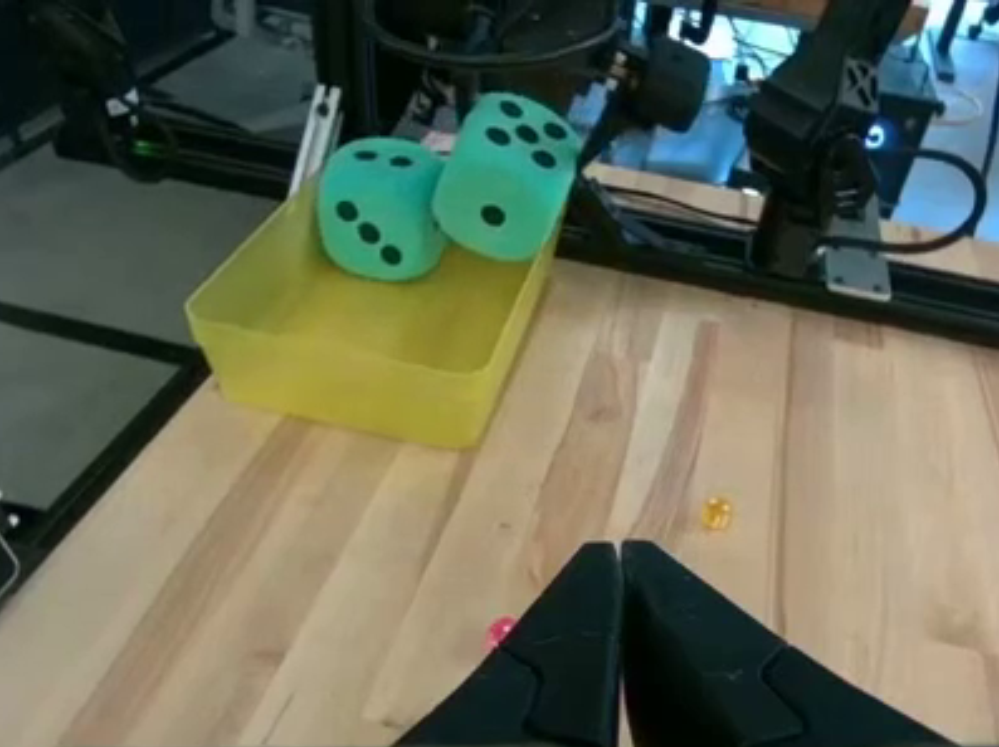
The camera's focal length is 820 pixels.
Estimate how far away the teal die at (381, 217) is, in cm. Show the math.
True size ~ 10.0 cm
Opposite edges: (381, 139), (381, 277)
Size in pixels = 277 - 139 = 138 px
Distance = focal length * true size / size in pixels = 820 * 10.0 / 138 = 59.4 cm
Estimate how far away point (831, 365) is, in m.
0.606
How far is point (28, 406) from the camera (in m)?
1.753
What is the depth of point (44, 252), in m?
2.194
